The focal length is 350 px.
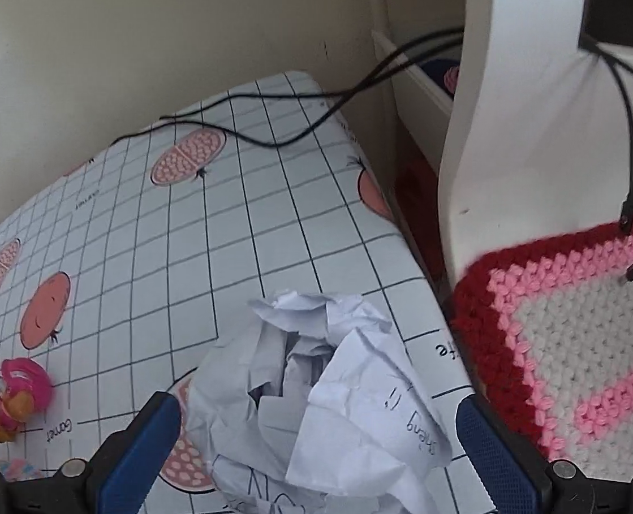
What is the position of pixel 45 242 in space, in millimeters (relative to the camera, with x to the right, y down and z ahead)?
(-263, -22, 265)

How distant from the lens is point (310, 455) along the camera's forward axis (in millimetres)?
77

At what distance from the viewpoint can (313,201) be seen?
0.692ft

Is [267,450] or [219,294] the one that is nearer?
[267,450]

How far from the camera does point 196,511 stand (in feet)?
0.407

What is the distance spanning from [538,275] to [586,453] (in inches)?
3.82

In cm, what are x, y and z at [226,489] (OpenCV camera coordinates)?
(-2.6, 6.5, 8.0)

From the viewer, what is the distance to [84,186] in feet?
0.973

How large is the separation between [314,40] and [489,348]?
35.1 cm

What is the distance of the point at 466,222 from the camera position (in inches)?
6.35

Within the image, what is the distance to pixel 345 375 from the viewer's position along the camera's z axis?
9.1cm

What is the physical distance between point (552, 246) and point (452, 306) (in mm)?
69

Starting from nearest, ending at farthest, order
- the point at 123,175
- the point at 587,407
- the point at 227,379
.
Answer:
1. the point at 227,379
2. the point at 587,407
3. the point at 123,175

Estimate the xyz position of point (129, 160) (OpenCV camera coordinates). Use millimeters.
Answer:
(-180, -98, 296)

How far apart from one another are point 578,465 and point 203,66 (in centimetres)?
45.4

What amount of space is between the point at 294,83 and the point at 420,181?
0.208 m

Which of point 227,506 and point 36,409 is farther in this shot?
point 36,409

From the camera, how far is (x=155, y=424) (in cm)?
8.5

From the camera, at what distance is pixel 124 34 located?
0.271 metres

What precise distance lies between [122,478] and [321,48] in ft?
1.343

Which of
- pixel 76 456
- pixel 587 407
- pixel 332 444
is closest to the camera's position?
pixel 332 444

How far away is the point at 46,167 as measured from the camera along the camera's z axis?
35.3 cm

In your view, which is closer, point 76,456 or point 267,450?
point 267,450
